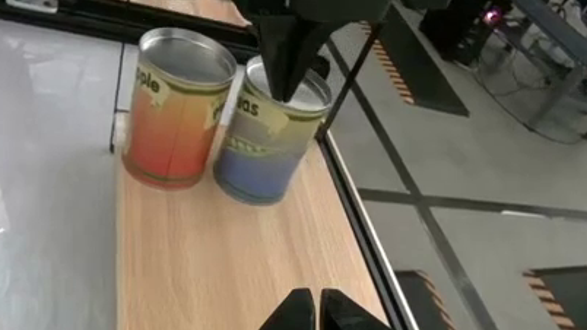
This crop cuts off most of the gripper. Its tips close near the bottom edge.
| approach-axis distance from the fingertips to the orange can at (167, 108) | 23cm |
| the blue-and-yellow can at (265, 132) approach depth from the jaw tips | 25cm |
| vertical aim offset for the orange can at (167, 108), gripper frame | 2cm up |
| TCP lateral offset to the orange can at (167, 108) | 9cm left |
